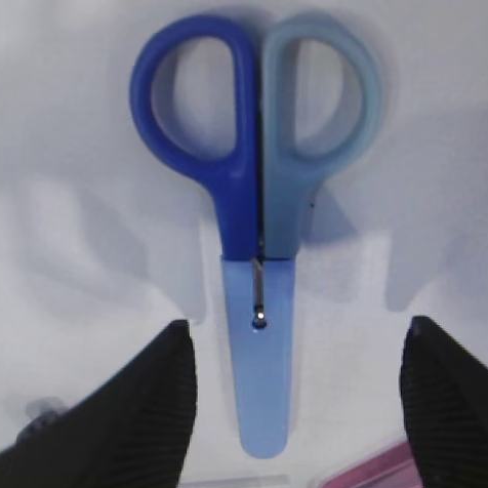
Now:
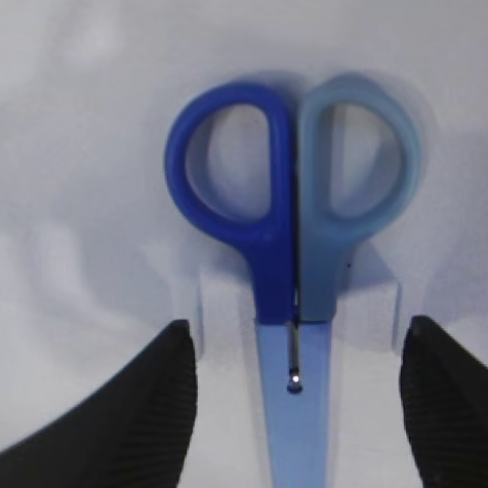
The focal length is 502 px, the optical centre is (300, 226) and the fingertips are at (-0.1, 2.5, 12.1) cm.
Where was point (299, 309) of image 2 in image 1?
[264, 246]
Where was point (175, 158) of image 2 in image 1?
[141, 92]
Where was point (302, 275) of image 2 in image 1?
[267, 213]
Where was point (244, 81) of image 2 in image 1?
[210, 14]
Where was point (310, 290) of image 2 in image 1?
[274, 228]
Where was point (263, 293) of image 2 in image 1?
[229, 230]
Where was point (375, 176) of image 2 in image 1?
[337, 116]
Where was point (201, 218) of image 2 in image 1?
[168, 155]
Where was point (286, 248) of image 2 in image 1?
[251, 185]
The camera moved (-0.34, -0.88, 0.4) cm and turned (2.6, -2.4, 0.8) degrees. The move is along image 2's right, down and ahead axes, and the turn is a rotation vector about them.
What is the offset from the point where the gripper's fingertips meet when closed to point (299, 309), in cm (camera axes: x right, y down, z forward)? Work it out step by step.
Same point in image 1: (264, 246)
Lens distortion: small
Without the rotation = (264, 246) rotated by (-2.6, 2.4, -0.8) degrees = (285, 269)
Parallax in y = 269 − 309 = -40 px
Pixels from centre = 269 − 226 = 43 px
Depth = (focal length × move down − pixels from centre × move ahead) / parallax = (502 × (-0.88) − 43 × 0.4) / (-40) = (-441.76 − 17.2) / (-40) = -458.96 / (-40) = 11.5 cm
Right of the camera = (x − centre x) × depth / focal length = (299 − 300) × 11.5 / 502 = 0.0 cm
Down from the camera = (y − centre y) × depth / focal length = (309 − 226) × 11.5 / 502 = 1.9 cm
From the fingertips = (right, down, depth) − fingertips = (0.0, 1.9, 11.5) − (-0.1, 2.5, 12.1) = (0.1, -0.6, -0.6) cm
If I closed now, would that point be between the fingertips? yes
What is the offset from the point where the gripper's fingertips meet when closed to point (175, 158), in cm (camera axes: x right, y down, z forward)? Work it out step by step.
Same point in image 1: (141, 92)
Lens distortion: small
Without the rotation = (141, 92) rotated by (-2.6, 2.4, -0.8) degrees = (164, 120)
Parallax in y = 120 − 158 = -38 px
Pixels from centre = 120 − 226 = -106 px
Depth = (focal length × move down − pixels from centre × move ahead) / parallax = (502 × (-0.88) − (-106) × 0.4) / (-38) = (-441.76 − (-42.4)) / (-38) = -399.36 / (-38) = 10.5 cm
Right of the camera = (x − centre x) × depth / focal length = (175 − 300) × 10.5 / 502 = -2.6 cm
Down from the camera = (y − centre y) × depth / focal length = (158 − 226) × 10.5 / 502 = -1.4 cm
From the fingertips = (right, down, depth) − fingertips = (-2.6, -1.4, 10.5) − (-0.1, 2.5, 12.1) = (-2.5, -3.9, -1.6) cm
If I closed now, would that point be between the fingertips? no
